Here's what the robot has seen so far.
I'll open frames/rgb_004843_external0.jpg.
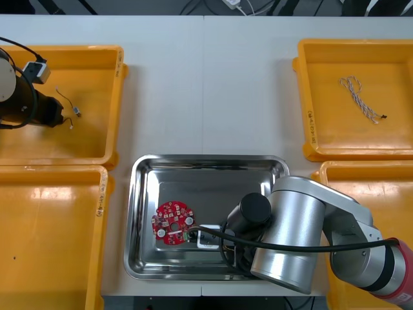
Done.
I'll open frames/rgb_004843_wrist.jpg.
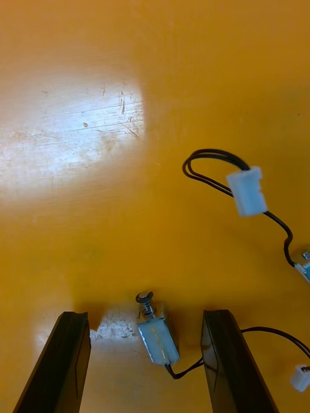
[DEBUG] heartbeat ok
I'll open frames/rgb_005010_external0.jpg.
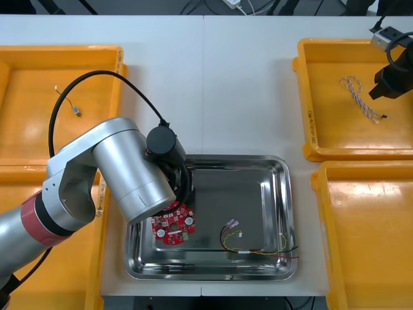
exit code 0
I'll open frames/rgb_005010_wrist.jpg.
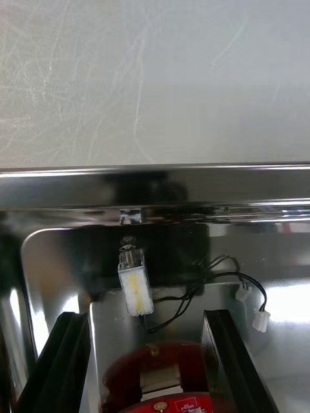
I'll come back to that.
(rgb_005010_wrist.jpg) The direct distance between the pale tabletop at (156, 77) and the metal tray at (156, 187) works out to 49 millimeters.
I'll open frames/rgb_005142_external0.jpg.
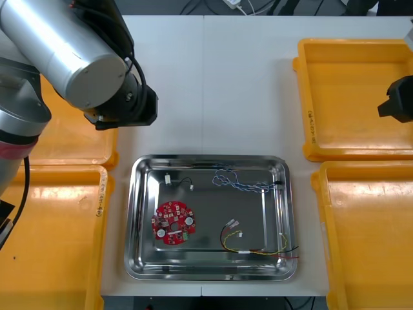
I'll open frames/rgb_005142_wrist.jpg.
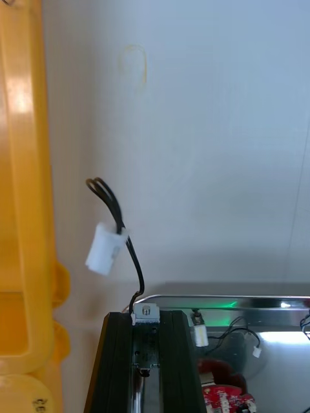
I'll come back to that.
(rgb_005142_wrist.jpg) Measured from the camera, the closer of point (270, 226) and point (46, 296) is point (46, 296).
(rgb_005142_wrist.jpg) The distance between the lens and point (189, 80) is 196 millimeters.
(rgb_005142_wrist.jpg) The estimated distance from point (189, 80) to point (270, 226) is 142 millimeters.
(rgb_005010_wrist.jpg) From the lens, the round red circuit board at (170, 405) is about 113 millimeters away.
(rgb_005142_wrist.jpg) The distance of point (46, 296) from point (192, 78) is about 186 millimeters.
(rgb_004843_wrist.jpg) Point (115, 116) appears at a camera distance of 91 millimeters.
